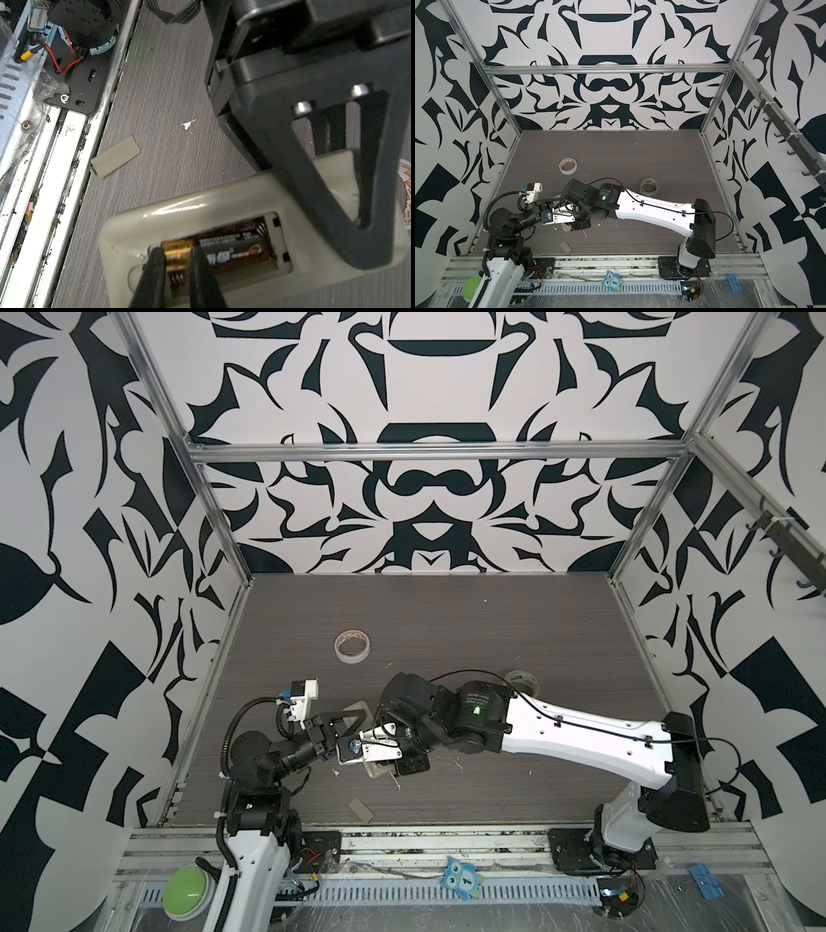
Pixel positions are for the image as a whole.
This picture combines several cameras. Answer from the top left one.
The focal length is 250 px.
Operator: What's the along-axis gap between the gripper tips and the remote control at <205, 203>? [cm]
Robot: 1.7 cm
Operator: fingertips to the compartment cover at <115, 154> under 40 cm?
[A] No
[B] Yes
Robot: [B]
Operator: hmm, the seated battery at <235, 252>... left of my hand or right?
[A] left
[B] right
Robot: [B]
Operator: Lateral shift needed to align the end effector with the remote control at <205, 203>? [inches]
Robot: right 0.5 in
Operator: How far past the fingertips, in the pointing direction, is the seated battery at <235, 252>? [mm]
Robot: 9 mm
